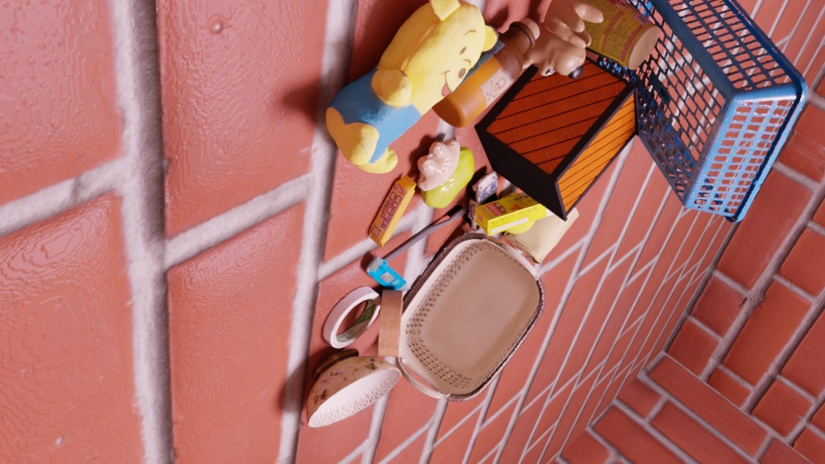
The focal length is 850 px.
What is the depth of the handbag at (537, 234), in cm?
146.8
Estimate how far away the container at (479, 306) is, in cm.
130.7
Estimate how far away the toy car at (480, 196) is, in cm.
125.9
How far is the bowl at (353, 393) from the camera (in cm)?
118.8
